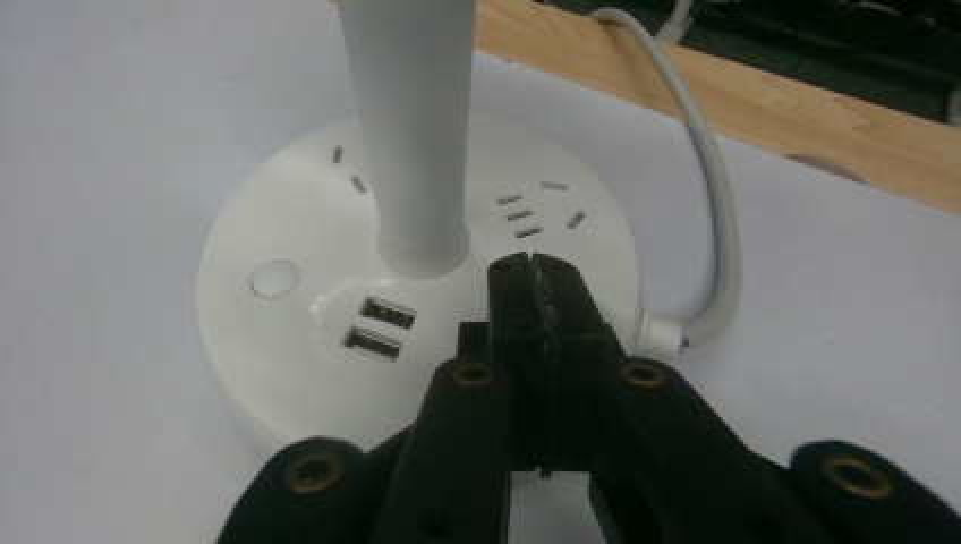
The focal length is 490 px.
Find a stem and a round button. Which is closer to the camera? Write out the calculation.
Stem: at (413, 137), depth ≈ 9.2 cm
Round button: at (279, 277), depth ≈ 12.3 cm
Comparison: 9.2 < 12.3
Closer: stem
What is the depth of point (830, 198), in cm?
19.2
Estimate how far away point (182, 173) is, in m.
0.181
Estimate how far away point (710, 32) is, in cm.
163.9
